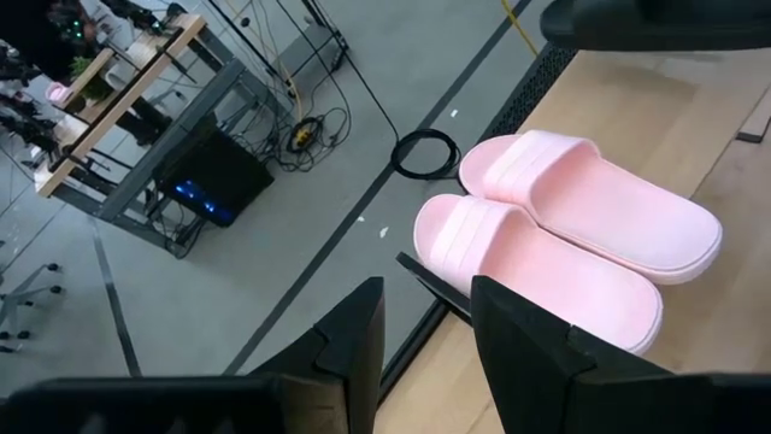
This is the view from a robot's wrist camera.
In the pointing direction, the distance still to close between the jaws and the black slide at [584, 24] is 0.36 m.
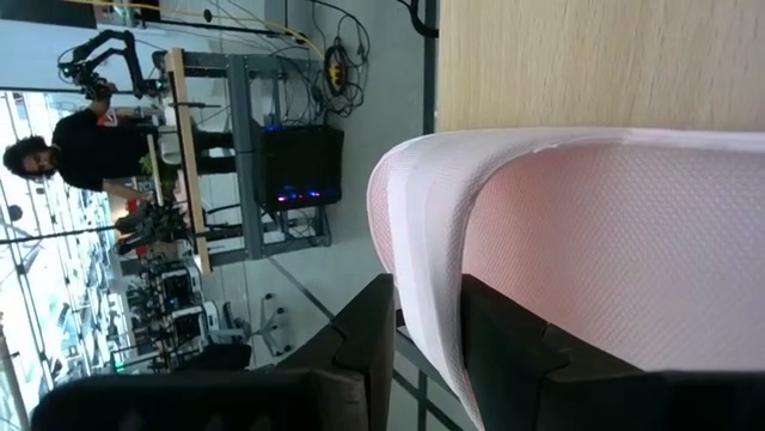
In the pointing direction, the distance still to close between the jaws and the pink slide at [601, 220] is 0.02 m.
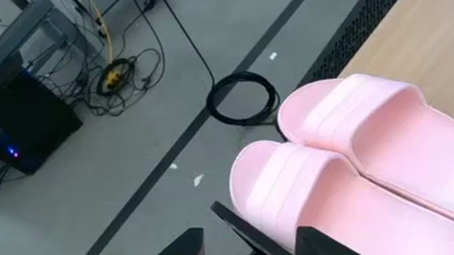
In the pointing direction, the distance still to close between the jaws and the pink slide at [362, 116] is 0.27 m.
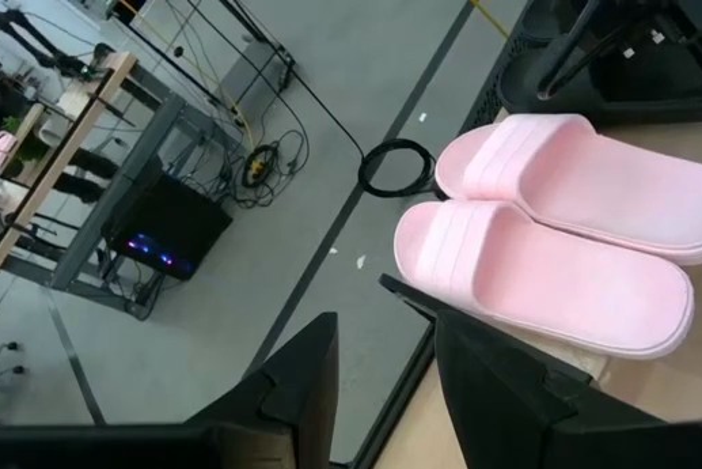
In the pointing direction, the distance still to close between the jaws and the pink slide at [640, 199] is 0.22 m.
